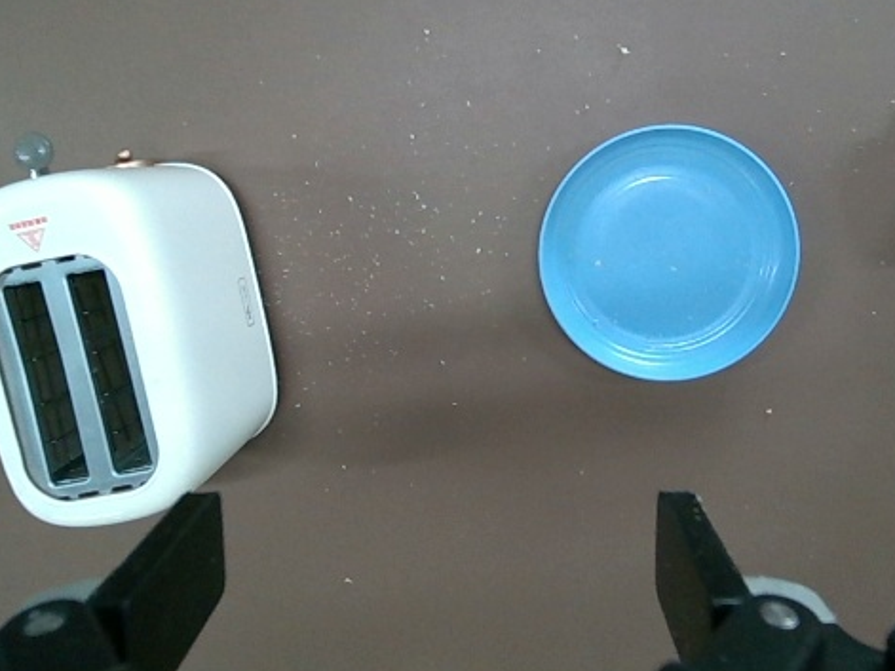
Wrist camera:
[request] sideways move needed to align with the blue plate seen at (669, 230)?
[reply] About 15.1 centimeters to the right, I think.
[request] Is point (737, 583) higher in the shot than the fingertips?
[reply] No.
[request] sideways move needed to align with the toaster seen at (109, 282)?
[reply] About 21.8 centimeters to the left, I think.
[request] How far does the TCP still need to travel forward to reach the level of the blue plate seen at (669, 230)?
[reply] Approx. 41.8 centimeters.
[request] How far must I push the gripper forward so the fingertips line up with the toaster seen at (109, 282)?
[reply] Around 27.7 centimeters forward.
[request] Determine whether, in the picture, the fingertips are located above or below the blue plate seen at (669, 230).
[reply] The fingertips appear below the blue plate seen at (669, 230) in the picture.
